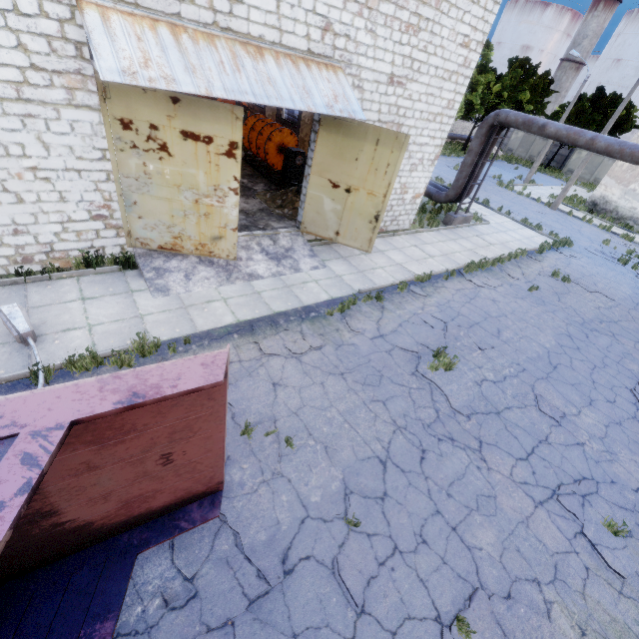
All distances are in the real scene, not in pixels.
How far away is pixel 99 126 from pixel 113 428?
23.5 feet

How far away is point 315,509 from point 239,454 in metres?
1.52

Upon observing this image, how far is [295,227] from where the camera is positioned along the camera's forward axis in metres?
12.0

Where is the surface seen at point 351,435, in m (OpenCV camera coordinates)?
(0.63, 2.25, 6.18)

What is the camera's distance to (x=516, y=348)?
9.58 m

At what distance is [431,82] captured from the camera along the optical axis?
11.1 meters

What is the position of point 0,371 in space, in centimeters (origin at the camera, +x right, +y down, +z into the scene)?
(-571, 94, 572)

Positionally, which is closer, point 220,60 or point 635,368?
point 220,60

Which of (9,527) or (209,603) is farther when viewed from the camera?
(209,603)

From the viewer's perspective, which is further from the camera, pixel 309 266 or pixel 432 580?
pixel 309 266

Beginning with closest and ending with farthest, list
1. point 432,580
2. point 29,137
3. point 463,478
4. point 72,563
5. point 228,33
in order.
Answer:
1. point 72,563
2. point 432,580
3. point 463,478
4. point 29,137
5. point 228,33

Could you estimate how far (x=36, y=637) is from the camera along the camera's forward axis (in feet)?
11.2

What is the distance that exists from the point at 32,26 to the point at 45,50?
327 millimetres

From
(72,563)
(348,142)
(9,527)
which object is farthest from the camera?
(348,142)

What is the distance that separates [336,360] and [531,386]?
5.26 m

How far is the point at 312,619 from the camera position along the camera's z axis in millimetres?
4047

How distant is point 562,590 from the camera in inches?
192

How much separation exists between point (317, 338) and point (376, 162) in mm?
5903

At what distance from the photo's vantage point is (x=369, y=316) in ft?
30.6

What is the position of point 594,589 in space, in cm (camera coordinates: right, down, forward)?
(429, 421, 498)

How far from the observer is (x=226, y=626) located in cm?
382

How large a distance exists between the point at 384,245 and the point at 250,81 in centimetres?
803

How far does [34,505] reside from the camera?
10.0ft
